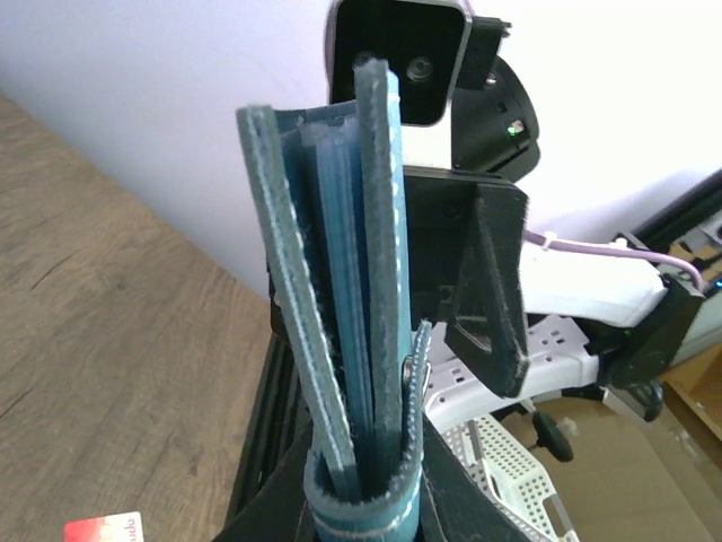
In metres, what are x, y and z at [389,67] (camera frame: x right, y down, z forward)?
(0.008, -0.072, 0.152)

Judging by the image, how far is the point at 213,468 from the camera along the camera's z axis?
1.374ft

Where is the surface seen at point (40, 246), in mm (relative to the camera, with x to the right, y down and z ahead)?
(-320, -28, 429)

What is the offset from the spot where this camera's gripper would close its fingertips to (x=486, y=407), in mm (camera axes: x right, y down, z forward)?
(120, 97, 345)

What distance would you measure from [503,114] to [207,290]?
466 millimetres

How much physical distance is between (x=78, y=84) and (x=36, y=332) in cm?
38.3

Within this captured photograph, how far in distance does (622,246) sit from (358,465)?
381 mm

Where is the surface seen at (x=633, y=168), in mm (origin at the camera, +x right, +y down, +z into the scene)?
(400, -158, 653)

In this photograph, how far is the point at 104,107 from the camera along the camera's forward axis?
0.596 metres

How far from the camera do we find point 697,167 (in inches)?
25.71

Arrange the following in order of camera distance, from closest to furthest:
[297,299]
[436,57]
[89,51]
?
[297,299]
[436,57]
[89,51]

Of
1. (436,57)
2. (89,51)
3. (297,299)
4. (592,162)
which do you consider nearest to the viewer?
(297,299)

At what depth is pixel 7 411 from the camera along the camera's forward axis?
0.317 m

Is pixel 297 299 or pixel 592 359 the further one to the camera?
pixel 592 359

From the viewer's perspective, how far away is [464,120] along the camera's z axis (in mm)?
234

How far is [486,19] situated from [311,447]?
14.8 cm

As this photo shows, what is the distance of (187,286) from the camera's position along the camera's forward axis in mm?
563

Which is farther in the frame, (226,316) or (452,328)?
(226,316)

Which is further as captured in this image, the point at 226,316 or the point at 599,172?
the point at 599,172

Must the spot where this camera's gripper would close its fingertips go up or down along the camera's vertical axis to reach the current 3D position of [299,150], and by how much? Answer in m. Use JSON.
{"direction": "up", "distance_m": 0.051}

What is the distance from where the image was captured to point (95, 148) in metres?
0.618

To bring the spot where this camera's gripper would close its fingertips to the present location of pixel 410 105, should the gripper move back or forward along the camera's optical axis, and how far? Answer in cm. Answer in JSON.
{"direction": "forward", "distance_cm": 6.7}

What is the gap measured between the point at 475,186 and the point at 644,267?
27.4 centimetres

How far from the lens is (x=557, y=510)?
0.849 m

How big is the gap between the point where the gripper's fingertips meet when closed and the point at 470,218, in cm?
9.5

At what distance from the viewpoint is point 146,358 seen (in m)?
0.441

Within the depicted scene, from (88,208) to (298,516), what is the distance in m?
0.561
